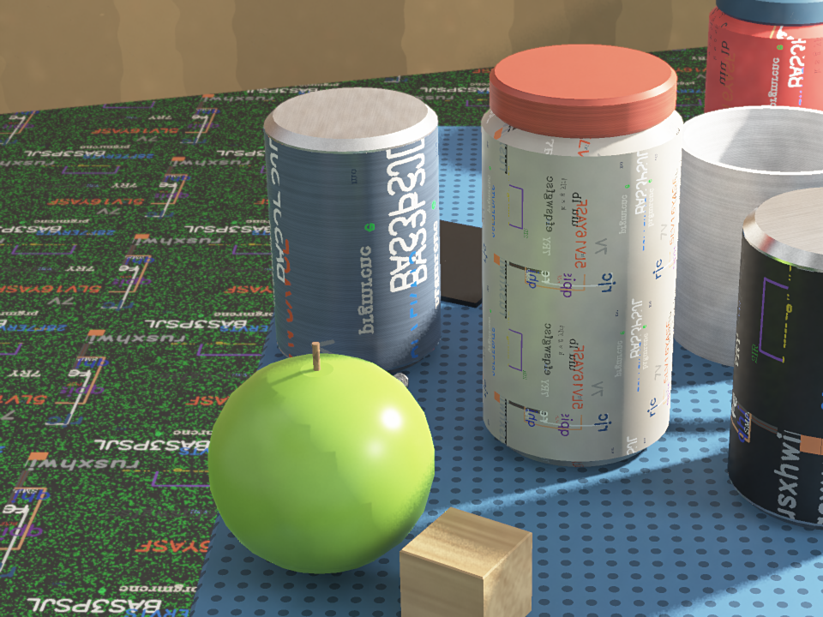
How much distance separates the camera from the block located at column 466, row 569?
[a] 2403 mm
[b] 586 mm
[c] 1187 mm
b

Is the jar located at column 579, row 252 less than 400 mm out from the lens?
[a] No
[b] Yes
a

Could you estimate how far the can located at column 355, row 224 is from the camera?
[a] 1165 mm
[b] 476 mm
[c] 745 mm
c

